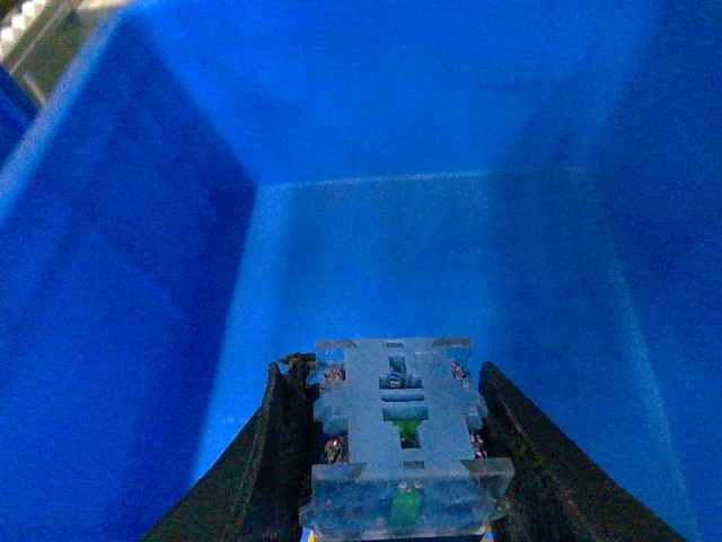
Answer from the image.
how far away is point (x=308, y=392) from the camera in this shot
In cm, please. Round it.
9
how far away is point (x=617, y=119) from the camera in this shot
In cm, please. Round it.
30
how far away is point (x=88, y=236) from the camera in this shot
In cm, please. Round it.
23
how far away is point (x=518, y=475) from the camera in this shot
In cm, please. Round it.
7
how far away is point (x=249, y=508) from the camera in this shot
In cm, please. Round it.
6
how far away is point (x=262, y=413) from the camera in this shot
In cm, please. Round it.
7
